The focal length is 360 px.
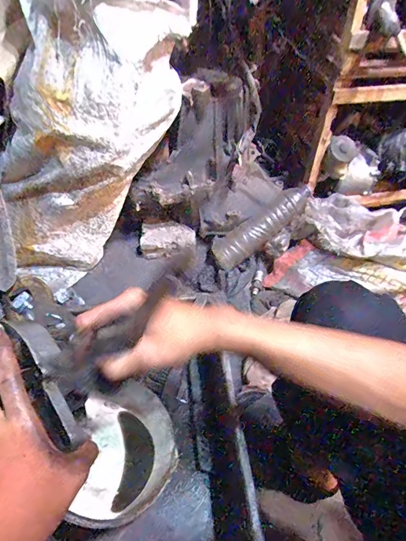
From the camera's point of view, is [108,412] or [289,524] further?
[108,412]

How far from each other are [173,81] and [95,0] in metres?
0.276

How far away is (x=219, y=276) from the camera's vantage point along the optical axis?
3.273 ft

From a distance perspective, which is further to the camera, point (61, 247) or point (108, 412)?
point (61, 247)

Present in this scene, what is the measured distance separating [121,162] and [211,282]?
1.297 ft

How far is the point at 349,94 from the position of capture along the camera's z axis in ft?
2.757

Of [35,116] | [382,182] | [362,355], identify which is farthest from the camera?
[382,182]

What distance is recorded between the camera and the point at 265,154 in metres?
1.043

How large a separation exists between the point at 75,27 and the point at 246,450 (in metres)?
0.682

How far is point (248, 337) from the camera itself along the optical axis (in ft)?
1.077

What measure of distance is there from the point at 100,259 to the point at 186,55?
1.812ft

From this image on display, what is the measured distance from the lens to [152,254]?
1.084 m

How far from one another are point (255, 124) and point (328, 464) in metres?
0.762

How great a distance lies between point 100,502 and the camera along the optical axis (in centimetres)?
48.0

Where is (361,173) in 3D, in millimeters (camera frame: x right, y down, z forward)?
(456, -277, 1045)

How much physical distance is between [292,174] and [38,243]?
0.707 m

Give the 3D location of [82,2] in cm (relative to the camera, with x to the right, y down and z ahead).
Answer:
(-18.2, -40.6, 57.3)

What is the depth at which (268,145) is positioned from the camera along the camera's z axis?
40.09 inches

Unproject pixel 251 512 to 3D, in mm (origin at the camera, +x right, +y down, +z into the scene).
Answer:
(58, 287, 409)

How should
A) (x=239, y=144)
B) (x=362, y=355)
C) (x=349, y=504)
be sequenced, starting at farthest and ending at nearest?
(x=239, y=144) > (x=349, y=504) > (x=362, y=355)

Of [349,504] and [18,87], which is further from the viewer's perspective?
[18,87]

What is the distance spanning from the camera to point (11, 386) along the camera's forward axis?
0.276 m

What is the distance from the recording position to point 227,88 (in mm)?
847
